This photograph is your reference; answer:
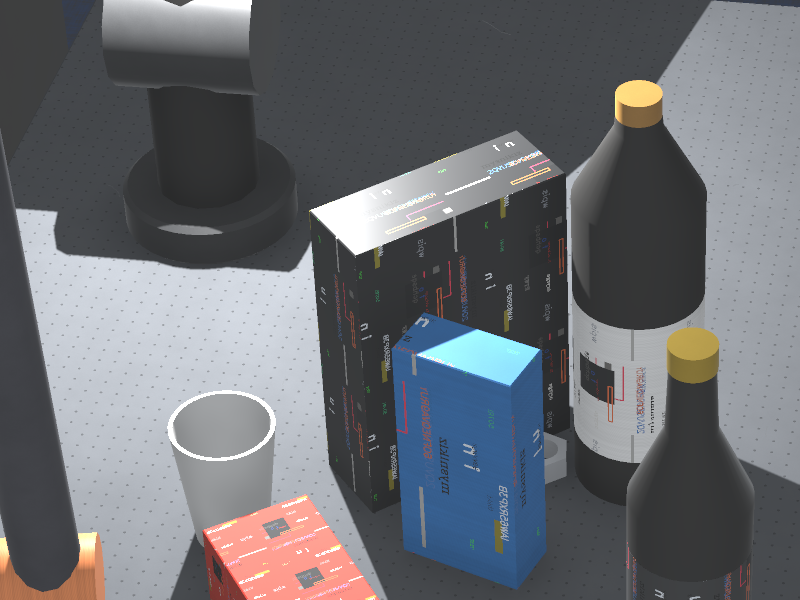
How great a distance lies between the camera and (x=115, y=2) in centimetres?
225.3

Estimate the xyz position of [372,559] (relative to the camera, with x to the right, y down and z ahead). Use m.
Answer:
(-0.018, 0.174, 2.089)

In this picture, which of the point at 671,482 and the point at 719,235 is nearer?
the point at 671,482

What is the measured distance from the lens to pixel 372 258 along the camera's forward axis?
1997 mm

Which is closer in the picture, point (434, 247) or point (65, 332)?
point (434, 247)

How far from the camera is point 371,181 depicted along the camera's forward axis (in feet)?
7.970

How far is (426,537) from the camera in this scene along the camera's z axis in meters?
2.075

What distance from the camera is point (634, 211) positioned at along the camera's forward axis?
197.2 centimetres

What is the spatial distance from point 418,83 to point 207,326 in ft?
1.134

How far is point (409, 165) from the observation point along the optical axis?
2444mm

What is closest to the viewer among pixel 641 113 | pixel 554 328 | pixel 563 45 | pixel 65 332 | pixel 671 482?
pixel 671 482

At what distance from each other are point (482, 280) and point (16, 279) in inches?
17.00

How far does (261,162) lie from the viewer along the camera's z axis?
94.32 inches

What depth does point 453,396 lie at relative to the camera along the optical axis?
198.3 cm

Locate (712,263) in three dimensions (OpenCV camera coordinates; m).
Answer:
(0.234, -0.027, 2.327)

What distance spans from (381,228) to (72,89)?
2.003 ft

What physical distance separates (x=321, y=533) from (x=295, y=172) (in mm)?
498
